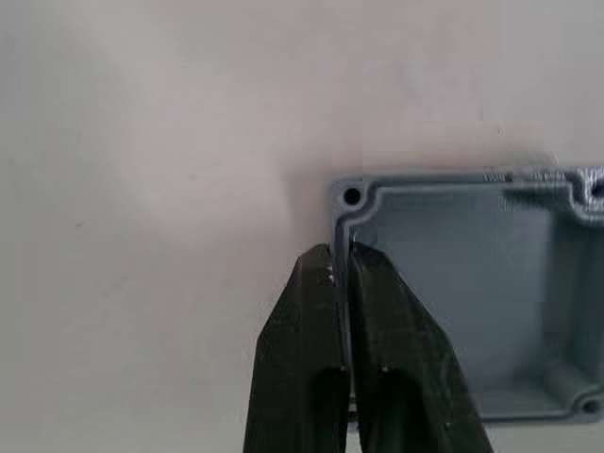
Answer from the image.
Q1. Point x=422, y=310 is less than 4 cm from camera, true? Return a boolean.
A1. false

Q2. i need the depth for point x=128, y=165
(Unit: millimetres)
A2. approximately 98 mm

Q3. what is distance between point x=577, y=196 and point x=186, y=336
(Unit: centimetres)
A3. approximately 11.0 cm

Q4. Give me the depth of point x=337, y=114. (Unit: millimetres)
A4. approximately 96 mm

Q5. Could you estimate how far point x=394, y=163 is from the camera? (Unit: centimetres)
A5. approximately 9.9 cm

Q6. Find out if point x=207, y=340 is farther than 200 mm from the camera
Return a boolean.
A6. false

